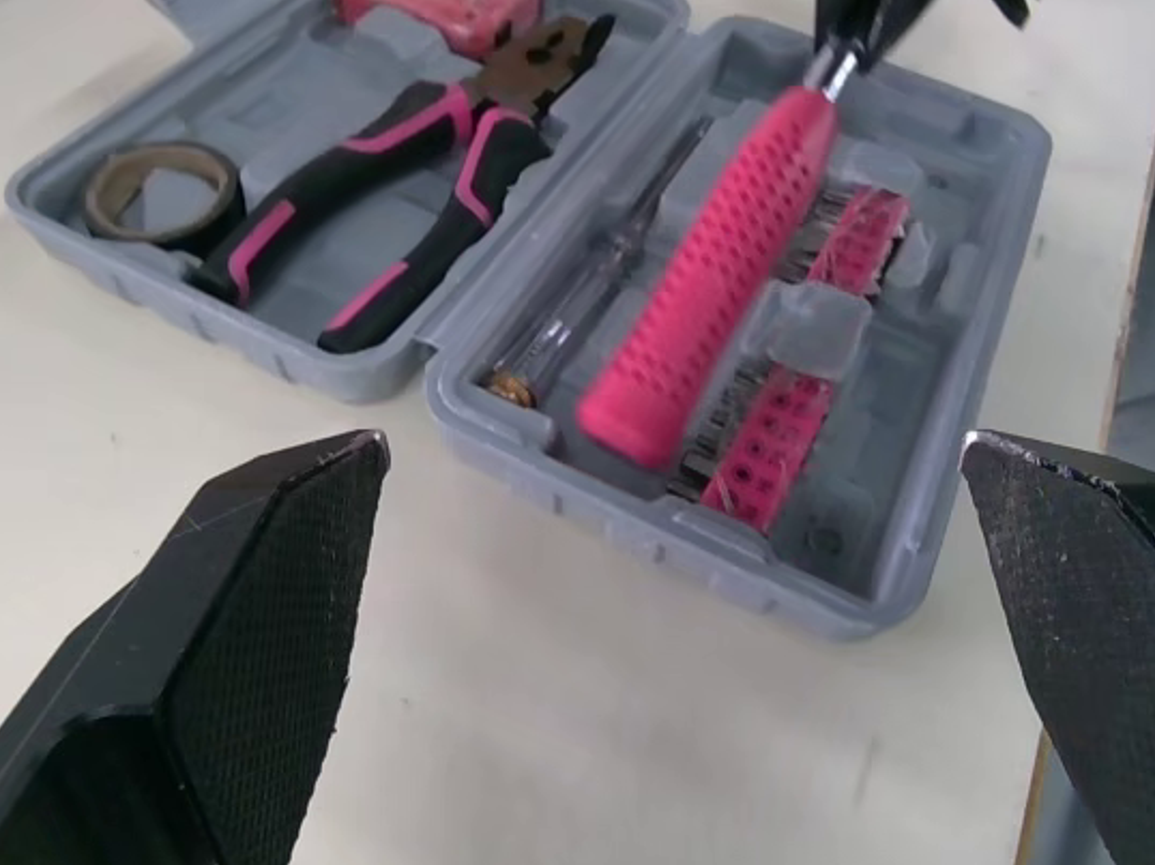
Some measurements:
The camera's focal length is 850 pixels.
[request] Which is farther out, the pink-handled screwdriver or the tape roll? Tell me briefly.
[reply] Looks like the tape roll.
[request] Edge to edge, how wide is the pink-handled screwdriver? Answer in a sentence.
[reply] It measures about 0.9 in.
[request] would the tape roll be more than 0.8 in across
[reply] yes
